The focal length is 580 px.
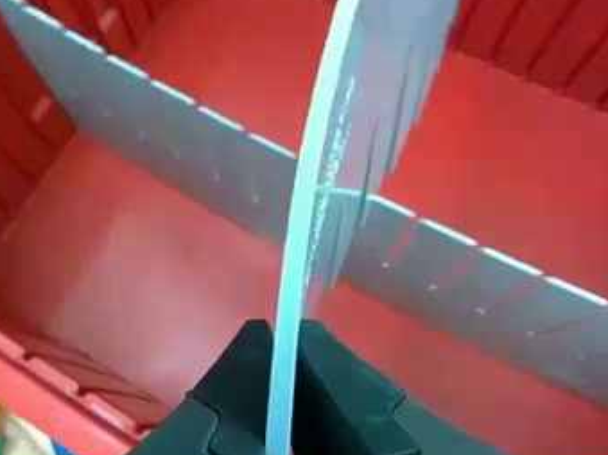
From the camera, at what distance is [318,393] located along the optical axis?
0.254 ft

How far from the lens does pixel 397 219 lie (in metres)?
0.299

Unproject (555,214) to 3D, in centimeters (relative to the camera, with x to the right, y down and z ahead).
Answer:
(19.9, -1.0, 49.8)

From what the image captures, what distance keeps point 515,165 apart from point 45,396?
0.411 meters

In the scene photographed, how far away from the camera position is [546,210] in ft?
1.635

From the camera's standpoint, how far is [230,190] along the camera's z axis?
0.407m

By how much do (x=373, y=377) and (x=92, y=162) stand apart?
18.24 inches

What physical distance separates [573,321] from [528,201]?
197 millimetres

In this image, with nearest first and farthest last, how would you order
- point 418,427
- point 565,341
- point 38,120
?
point 418,427, point 565,341, point 38,120

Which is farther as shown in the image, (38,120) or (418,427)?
(38,120)

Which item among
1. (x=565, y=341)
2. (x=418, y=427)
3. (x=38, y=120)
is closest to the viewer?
(x=418, y=427)

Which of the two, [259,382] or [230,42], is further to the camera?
[230,42]

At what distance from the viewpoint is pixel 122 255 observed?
475 millimetres

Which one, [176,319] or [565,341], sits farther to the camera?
[176,319]

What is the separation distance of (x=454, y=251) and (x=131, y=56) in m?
0.362

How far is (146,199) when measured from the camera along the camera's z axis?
19.35 inches

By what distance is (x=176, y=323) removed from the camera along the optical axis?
1.503 feet

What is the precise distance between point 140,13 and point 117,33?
1.37 inches

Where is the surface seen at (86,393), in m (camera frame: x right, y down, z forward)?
(-0.104, 0.079, 0.266)

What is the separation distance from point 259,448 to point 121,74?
29.8 cm

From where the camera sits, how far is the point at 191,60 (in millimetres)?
532

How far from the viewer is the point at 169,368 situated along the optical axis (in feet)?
1.451

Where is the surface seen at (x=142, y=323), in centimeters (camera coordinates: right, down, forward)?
(-13.0, 7.7, 45.6)
